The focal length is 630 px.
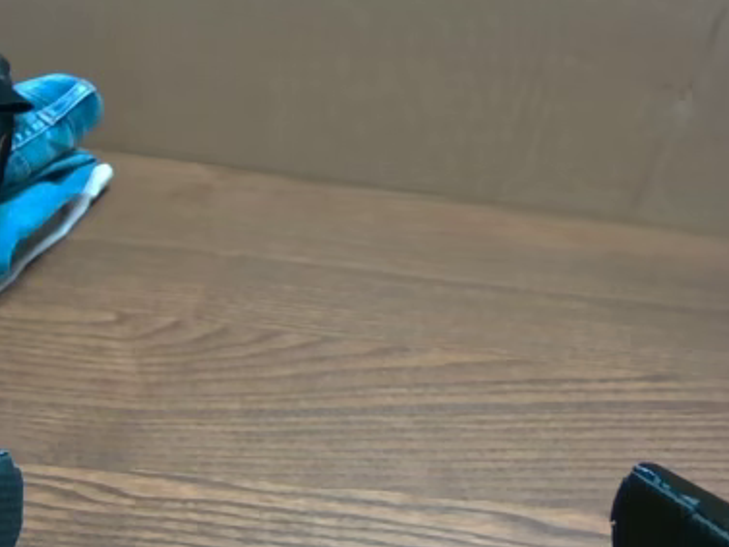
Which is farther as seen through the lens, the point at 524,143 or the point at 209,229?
the point at 524,143

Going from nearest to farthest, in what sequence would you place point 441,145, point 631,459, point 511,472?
point 511,472
point 631,459
point 441,145

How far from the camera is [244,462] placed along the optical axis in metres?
0.306

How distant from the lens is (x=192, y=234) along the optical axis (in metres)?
0.485

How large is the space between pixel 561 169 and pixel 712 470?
343mm

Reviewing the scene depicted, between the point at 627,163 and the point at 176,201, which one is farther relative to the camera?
the point at 627,163

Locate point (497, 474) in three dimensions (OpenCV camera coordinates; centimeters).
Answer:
(6.9, 10.5, 33.3)

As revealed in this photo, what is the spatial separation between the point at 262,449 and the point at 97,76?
41.2 centimetres

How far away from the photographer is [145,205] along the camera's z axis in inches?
20.14

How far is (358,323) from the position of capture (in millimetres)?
425

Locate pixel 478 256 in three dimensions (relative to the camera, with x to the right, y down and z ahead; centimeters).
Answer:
(9.6, -1.5, 54.3)

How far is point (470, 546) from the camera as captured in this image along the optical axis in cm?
29.2

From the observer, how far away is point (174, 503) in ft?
0.912

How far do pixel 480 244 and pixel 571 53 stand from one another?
0.193 metres

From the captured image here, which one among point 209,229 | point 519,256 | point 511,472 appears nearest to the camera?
point 511,472

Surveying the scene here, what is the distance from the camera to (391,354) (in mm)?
402

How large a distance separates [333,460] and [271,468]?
32mm

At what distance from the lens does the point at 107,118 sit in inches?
22.87

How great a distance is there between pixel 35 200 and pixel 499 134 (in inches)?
16.33

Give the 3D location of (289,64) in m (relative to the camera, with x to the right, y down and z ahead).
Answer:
(-0.069, -0.189, 0.563)

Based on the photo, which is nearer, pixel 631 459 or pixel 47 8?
pixel 631 459

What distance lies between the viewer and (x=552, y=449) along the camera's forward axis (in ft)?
1.175

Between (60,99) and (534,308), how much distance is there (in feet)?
1.239
